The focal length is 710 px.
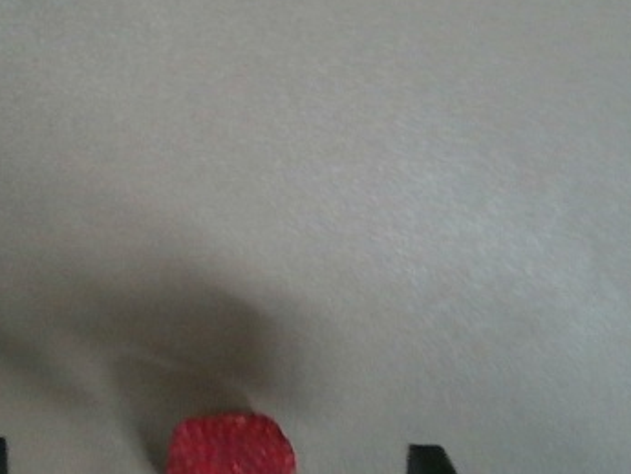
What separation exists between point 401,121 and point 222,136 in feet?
0.146

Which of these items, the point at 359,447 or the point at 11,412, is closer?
the point at 11,412

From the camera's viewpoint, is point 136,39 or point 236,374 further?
point 236,374

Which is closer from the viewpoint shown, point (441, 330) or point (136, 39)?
point (136, 39)

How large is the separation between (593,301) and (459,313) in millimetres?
38

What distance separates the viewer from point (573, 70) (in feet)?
0.606

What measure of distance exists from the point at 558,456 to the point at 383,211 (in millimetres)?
89

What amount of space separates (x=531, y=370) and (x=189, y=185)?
0.346ft

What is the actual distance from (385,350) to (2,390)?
3.83 inches

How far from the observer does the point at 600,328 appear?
0.201 meters

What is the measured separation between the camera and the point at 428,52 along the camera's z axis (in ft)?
0.576

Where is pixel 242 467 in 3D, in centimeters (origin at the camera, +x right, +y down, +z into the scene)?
(-1.6, 4.9, 15.1)

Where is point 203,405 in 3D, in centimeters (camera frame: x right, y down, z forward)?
(-2.9, 4.3, 18.1)

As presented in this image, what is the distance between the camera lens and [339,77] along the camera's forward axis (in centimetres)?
17.2

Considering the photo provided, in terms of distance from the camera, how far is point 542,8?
0.589 feet

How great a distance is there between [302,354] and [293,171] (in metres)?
0.047

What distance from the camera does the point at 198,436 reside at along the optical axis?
0.154 meters

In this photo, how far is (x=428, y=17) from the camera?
17.4cm

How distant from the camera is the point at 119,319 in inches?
6.76

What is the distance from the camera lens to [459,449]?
199 mm

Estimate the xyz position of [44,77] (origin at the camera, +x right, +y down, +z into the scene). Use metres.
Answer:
(-0.062, -0.037, 0.157)
